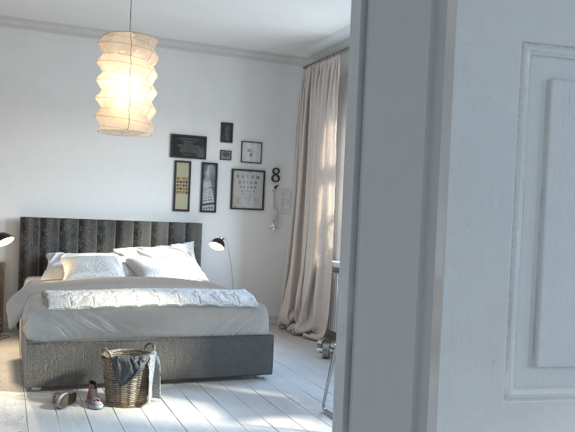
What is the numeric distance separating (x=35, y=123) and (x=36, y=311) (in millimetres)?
2573

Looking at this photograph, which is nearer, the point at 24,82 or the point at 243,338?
the point at 243,338

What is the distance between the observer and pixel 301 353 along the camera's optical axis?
5.68 m

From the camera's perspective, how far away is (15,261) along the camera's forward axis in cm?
610

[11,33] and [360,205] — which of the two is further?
[11,33]

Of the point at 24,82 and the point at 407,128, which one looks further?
the point at 24,82

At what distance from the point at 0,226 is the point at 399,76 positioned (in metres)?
5.57

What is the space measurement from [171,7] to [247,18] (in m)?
0.65

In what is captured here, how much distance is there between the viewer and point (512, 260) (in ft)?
3.74

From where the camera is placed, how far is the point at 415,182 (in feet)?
3.93

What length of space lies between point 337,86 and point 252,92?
1.16 m

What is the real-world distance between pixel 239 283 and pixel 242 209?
2.53 ft

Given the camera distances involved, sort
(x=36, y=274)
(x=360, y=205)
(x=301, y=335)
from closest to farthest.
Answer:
(x=360, y=205)
(x=36, y=274)
(x=301, y=335)

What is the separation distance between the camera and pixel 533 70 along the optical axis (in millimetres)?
1148

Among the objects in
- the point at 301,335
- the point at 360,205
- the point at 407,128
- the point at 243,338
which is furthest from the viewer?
the point at 301,335

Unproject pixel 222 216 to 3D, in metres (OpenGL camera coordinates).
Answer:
(-0.67, 0.00, -6.87)

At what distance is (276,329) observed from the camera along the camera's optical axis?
6.80m

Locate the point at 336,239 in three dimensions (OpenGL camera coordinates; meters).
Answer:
(0.48, -0.23, -6.51)

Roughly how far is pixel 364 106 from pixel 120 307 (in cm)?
330

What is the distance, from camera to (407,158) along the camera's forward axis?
4.02ft

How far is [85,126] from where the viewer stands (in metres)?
6.32

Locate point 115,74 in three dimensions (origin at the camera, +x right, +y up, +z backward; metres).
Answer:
(-0.92, 0.76, -3.59)

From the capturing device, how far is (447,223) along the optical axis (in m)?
1.11
